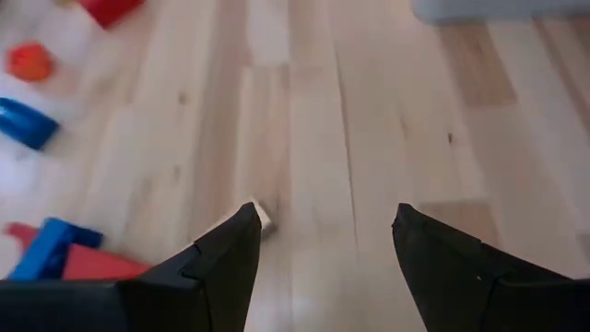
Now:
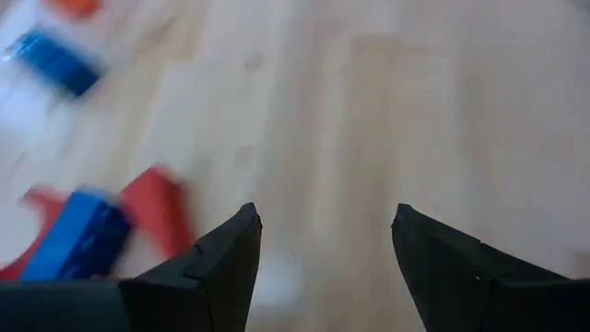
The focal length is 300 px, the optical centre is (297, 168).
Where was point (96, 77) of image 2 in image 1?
[53, 131]
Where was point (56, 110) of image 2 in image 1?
[23, 162]
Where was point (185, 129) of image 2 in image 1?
[132, 160]
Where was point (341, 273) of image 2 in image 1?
hidden
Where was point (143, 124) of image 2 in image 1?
[97, 161]
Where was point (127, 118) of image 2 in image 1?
[84, 159]
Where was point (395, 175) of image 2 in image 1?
[296, 169]
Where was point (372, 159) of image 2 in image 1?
[278, 159]
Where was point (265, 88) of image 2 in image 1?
[193, 118]
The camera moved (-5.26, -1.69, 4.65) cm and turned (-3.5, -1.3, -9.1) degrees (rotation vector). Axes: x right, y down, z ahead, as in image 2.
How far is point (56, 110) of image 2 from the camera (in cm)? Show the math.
Match in image 1: (23, 162)
Lens distortion: small
Without the rotation = (23, 162) rotated by (3.5, 1.3, 9.1) degrees = (39, 102)
Shift in x = 39 - 56 = -17 px
Pixels from centre = 39 - 297 = -258 px
Depth = (focal length · move right - pixels from centre · move ahead) / shift = (300 · (-5.26) - (-258) · 4.65) / (-17) = (-1578 - (-1199.7)) / (-17) = -378.3 / (-17) = 22.3 cm
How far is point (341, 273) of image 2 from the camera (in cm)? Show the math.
Match in image 1: hidden, so can't triangulate
Estimated depth ≈ 15.9 cm
